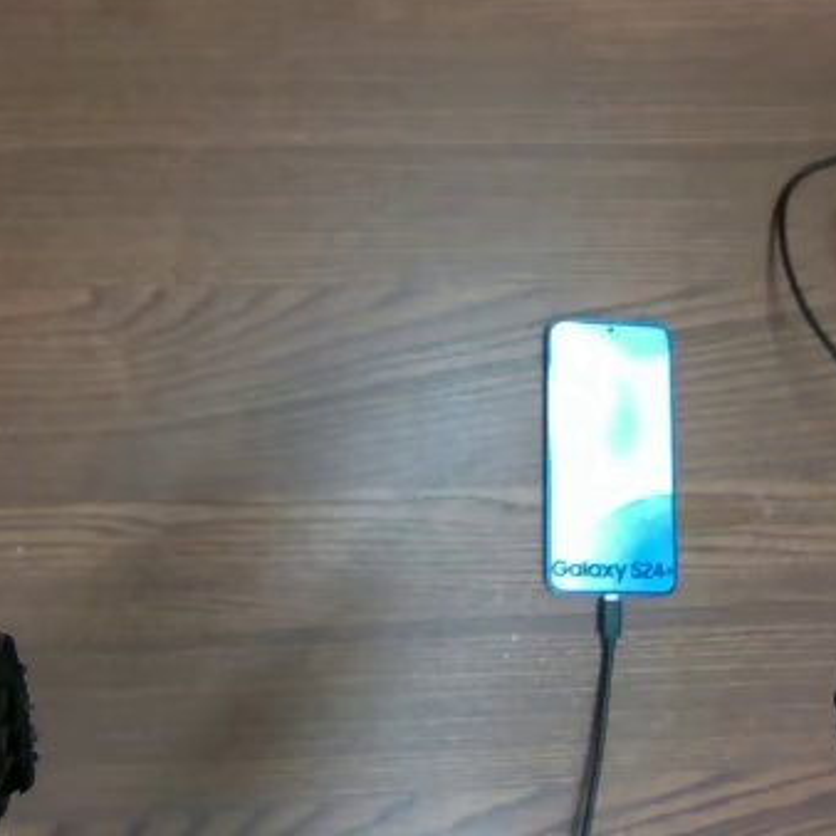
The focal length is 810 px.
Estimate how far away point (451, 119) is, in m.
0.50
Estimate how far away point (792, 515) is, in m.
0.48
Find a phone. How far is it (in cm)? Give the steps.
Position in the image: (607, 357)
Endpoints: (610, 322), (610, 592)
Size in the image = 592 - 322 = 270 px
True size ≈ 15.5 cm
Distance from the camera = focal length * true size / size in the image = 810 * 15.5 / 270 = 46.5 cm
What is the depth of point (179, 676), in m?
0.42
